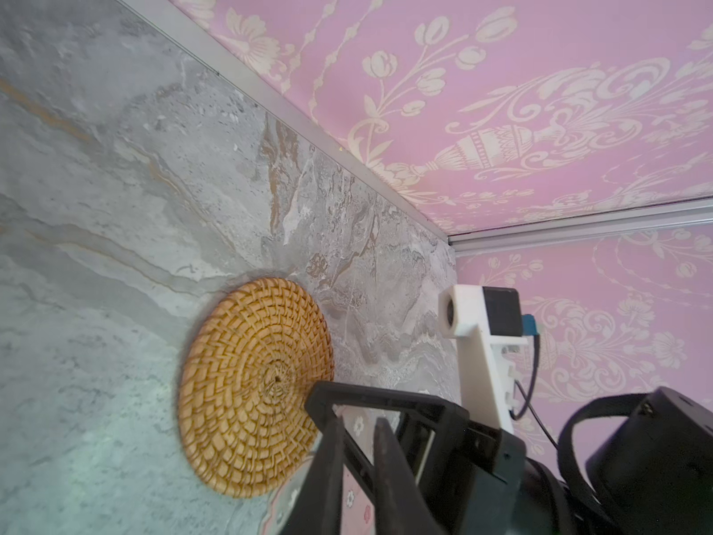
**Question:** distance camera the point at (706,190)
I need it in cm. Number only.
**Answer:** 43.1

**Question:** Need the closer of the point at (48,360) and the point at (118,24) to the camera.
**Answer:** point at (48,360)

**Question:** I want to know how far the point at (118,24) is from the point at (13,361). I need it in cm. Number only.
**Answer:** 13.0

**Question:** nearer the camera? the point at (13,361) or the point at (184,409)
**Answer:** point at (13,361)

**Question:** Work out how far the point at (175,472) is from the camera's viewpoint. I need it in cm. Number only.
**Answer:** 13.0

**Question:** Camera distance of the point at (632,461) (cm)? Number only.
**Answer:** 14.6

**Question:** Measure the point at (632,461) to the point at (48,360), straight line. I need it in cm. Number only.
**Answer:** 24.9

